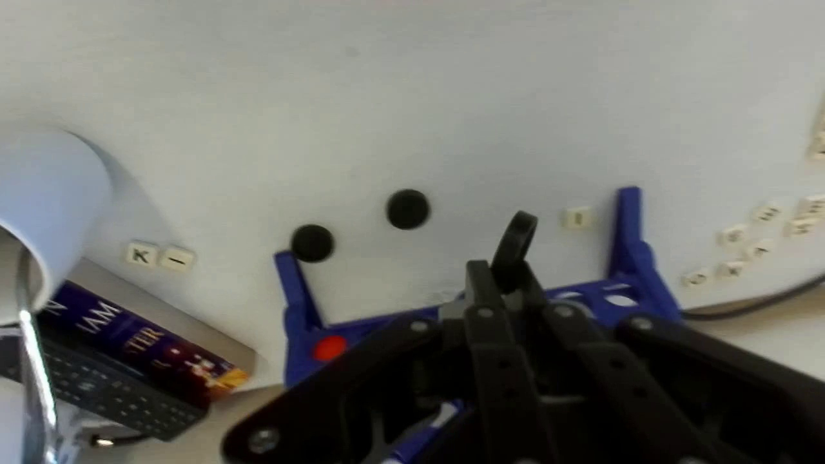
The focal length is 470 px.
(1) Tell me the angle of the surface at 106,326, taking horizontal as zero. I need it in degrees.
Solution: 7°
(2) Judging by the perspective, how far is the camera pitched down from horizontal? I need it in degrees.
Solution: 51°
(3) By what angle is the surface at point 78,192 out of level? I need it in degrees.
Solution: 86°
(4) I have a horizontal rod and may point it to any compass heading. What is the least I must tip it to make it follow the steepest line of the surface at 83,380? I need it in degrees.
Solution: 5°
